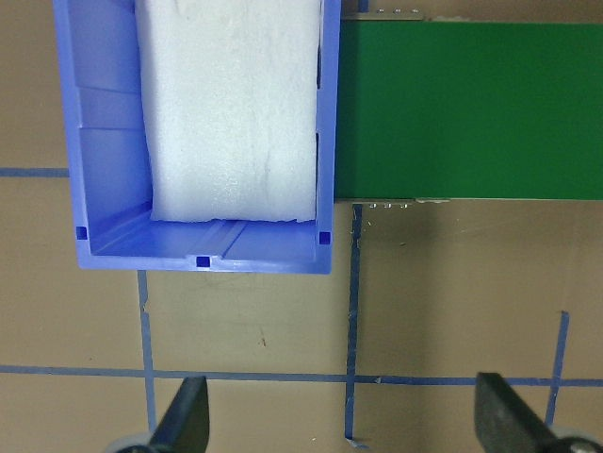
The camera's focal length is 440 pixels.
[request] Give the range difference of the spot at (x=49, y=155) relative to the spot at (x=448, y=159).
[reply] Approx. 78 millimeters.
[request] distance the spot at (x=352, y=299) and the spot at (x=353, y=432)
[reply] Approx. 173 millimeters.
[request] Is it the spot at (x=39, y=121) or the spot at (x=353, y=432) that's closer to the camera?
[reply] The spot at (x=39, y=121).
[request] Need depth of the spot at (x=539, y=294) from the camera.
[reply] Approx. 489 millimeters.
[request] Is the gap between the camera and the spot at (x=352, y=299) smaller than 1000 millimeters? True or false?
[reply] True.
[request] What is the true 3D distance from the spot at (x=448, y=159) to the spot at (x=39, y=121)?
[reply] Approx. 416 millimeters.
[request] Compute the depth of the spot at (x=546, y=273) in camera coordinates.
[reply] Approx. 483 millimeters.
